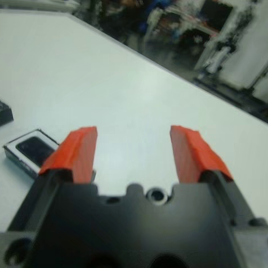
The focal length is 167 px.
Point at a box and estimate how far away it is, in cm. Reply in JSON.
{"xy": [14, 153], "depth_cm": 19.1}
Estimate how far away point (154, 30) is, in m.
3.425
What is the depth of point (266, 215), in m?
0.258
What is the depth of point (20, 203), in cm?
17.5
